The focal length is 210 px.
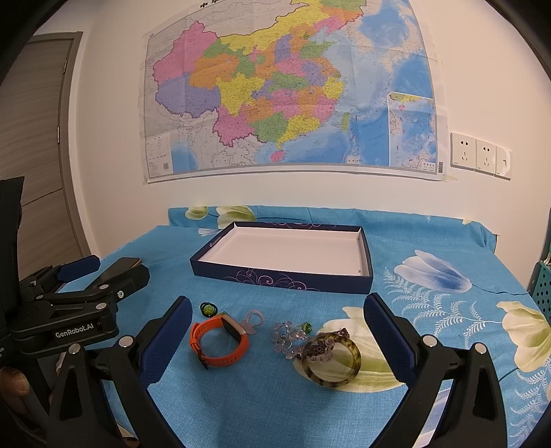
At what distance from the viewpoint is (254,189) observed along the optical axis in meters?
0.556

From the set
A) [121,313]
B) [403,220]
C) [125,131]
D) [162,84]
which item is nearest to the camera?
[121,313]

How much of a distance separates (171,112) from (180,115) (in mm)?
47

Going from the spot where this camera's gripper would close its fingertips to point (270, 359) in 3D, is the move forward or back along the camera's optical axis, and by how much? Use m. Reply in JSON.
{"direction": "forward", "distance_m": 0.068}

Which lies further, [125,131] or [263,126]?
[125,131]

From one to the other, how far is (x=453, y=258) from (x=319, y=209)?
0.342 meters

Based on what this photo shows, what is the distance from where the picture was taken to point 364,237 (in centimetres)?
38.4

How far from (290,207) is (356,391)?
1.474 feet

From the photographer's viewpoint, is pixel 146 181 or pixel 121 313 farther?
pixel 146 181

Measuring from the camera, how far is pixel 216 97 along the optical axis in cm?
47.5

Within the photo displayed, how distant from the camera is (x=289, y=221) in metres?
0.531

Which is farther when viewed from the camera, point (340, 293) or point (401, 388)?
point (340, 293)

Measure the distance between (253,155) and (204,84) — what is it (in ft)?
0.913

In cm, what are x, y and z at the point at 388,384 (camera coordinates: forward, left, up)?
(14.7, -10.9, -14.1)

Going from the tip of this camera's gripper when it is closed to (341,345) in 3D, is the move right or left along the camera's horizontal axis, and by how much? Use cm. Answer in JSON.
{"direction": "right", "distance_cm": 7.1}

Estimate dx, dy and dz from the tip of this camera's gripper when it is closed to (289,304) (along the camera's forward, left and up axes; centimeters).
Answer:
(14.9, -1.6, -5.3)

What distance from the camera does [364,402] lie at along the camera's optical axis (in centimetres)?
13.5

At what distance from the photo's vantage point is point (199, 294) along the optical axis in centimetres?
30.3

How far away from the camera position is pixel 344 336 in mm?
202

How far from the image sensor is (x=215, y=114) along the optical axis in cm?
49.8

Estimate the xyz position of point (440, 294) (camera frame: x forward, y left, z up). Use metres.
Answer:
(0.244, -0.251, -0.086)

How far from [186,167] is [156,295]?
0.437 m

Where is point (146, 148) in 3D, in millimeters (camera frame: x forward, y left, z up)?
(605, 467, 322)

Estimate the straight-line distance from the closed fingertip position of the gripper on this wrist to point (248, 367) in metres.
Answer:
0.117

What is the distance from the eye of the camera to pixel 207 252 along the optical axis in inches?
15.45

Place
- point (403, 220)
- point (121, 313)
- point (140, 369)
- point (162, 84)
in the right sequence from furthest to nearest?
point (162, 84) > point (403, 220) > point (121, 313) > point (140, 369)

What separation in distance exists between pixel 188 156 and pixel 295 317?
55.7 cm
